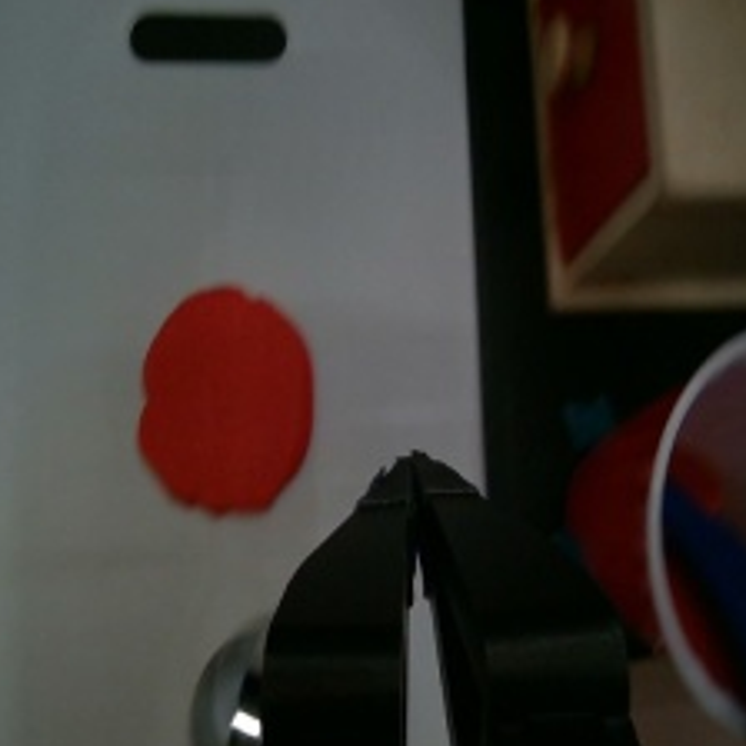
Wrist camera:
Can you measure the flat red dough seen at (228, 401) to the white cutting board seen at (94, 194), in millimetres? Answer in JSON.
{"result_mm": 106}

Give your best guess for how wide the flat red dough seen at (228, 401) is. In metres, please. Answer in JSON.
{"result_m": 0.079}

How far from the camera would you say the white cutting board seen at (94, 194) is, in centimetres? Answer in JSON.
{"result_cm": 25.8}

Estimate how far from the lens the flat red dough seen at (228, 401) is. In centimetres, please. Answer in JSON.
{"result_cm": 24.7}

